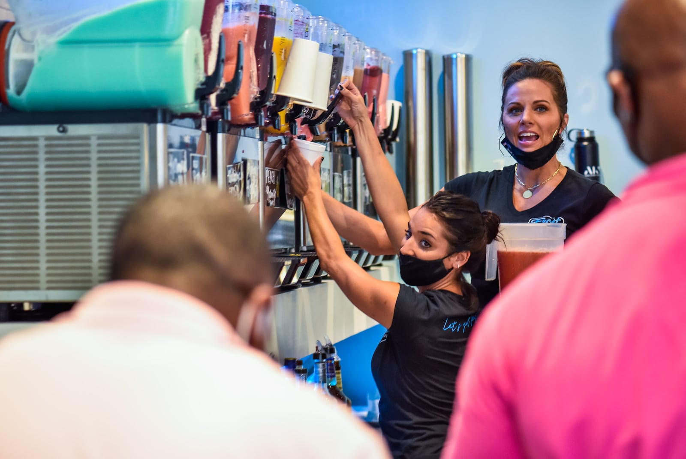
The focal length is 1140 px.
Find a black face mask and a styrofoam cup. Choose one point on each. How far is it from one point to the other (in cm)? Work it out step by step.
Black face mask: at (534, 155), depth ~ 259.4 cm
Styrofoam cup: at (300, 71), depth ~ 229.5 cm
Gap across the image ~ 54.5 cm
Depth gap = 259.4 - 229.5 = 29.9 cm
Total distance = sqrt(gap across the image**2 + depth gap**2) = sqrt(54.5**2 + 29.9**2) = 62.2 cm
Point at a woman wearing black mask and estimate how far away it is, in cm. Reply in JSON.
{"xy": [492, 188], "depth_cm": 270.7}
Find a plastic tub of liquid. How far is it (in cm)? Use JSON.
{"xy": [526, 246], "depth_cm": 248.5}
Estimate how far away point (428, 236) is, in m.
2.39
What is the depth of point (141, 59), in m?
1.89
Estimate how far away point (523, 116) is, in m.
2.59
